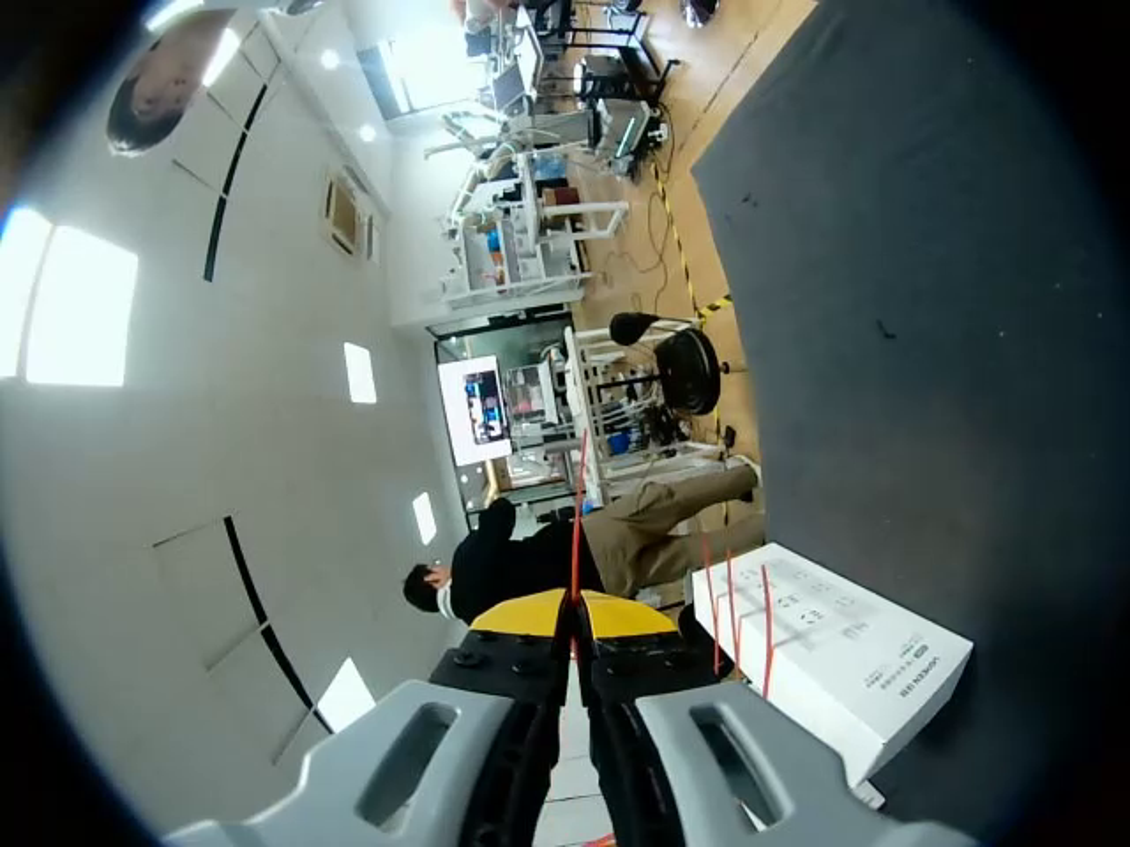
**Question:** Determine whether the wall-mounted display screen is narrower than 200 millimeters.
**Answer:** no

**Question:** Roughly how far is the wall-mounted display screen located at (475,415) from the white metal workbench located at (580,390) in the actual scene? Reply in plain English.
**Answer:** 695 millimeters

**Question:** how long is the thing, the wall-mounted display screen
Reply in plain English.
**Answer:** Roughly 592 millimeters at its longest.

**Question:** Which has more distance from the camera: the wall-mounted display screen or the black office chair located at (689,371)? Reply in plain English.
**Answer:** The wall-mounted display screen, I'd say.

